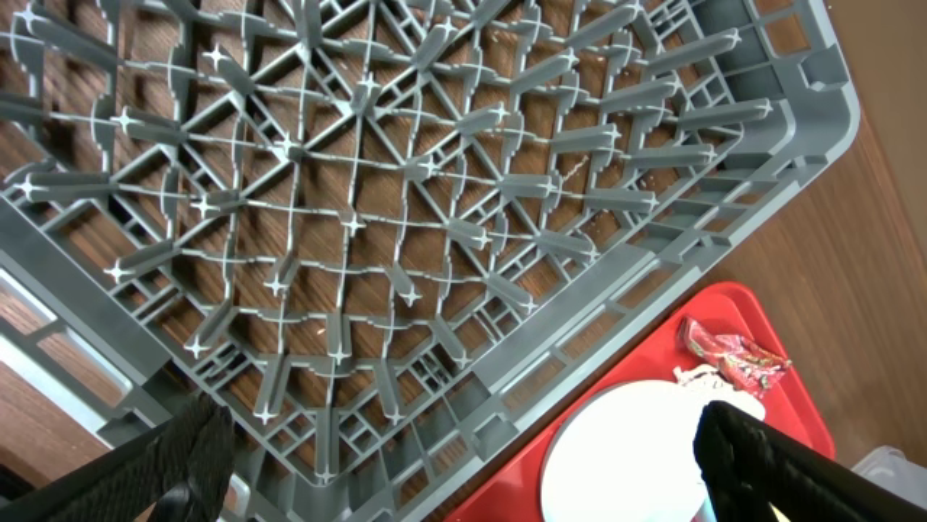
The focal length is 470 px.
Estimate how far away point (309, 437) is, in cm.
35.1
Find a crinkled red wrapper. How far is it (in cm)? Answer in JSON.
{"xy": [751, 367], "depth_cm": 45.1}
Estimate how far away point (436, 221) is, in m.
0.35
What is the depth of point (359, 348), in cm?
35.9
